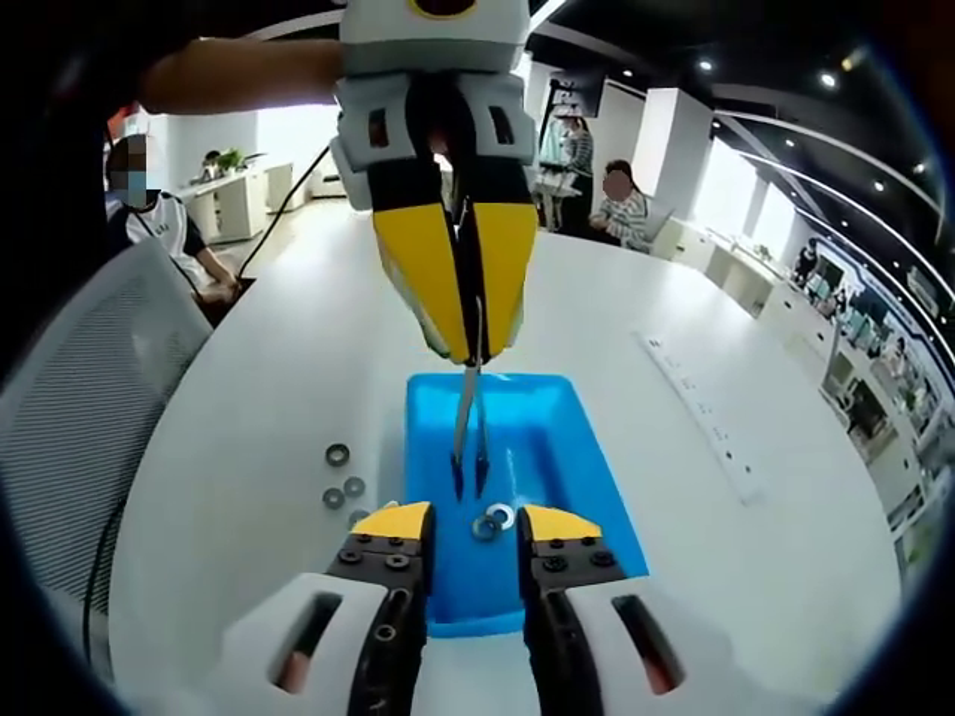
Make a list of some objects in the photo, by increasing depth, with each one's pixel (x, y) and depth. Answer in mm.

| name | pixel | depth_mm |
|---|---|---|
| metal washer | [333, 498] | 185 |
| metal washer | [484, 528] | 186 |
| metal washer | [496, 509] | 195 |
| metal washer | [354, 487] | 196 |
| metal washer | [337, 454] | 213 |
| blue plastic tray | [545, 451] | 240 |
| white power strip | [715, 433] | 284 |
| gray mesh chair | [658, 215] | 1836 |
| white desk | [242, 196] | 2156 |
| white desk | [733, 285] | 2262 |
| white desk | [282, 178] | 2865 |

